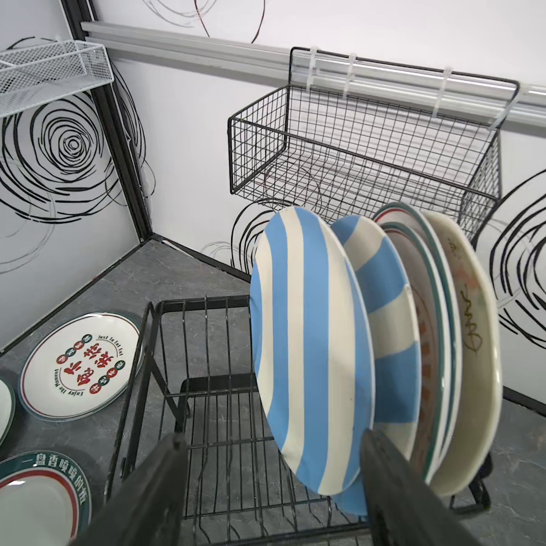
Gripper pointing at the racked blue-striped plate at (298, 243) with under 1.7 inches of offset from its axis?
yes

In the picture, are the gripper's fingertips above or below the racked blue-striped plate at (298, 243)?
below

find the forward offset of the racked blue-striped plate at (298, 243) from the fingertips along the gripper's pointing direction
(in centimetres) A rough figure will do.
13 centimetres

